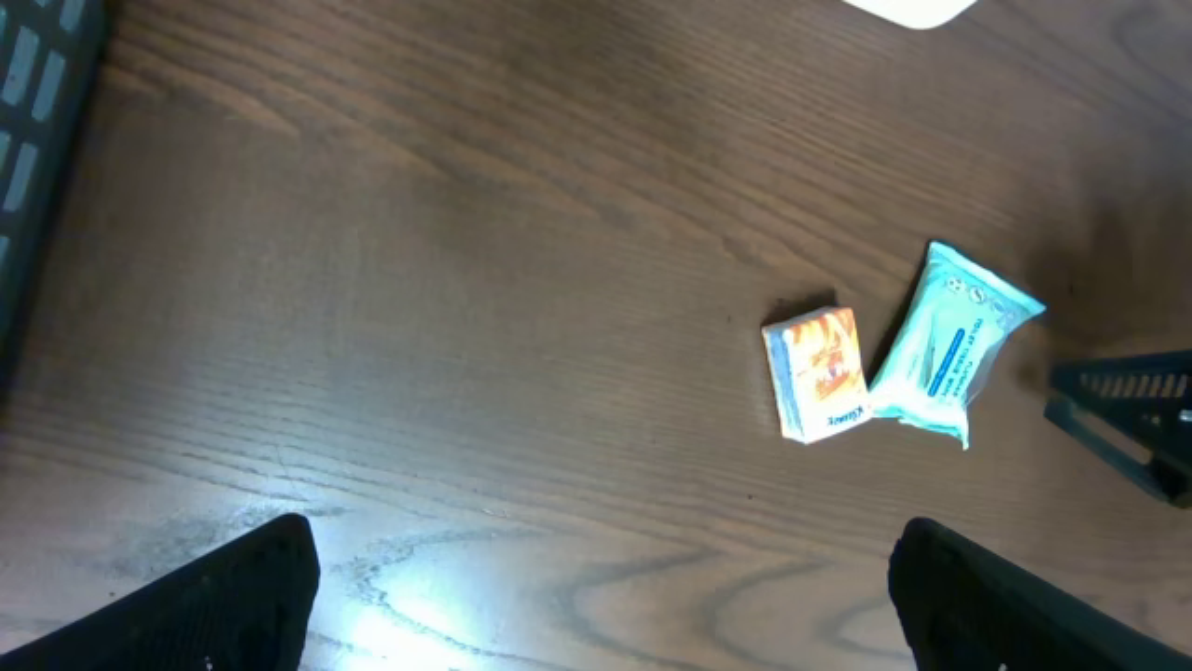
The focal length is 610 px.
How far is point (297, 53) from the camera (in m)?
0.30
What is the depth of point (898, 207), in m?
0.41
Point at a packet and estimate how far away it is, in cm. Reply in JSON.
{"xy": [971, 308], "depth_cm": 42.7}
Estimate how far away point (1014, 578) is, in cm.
7.1
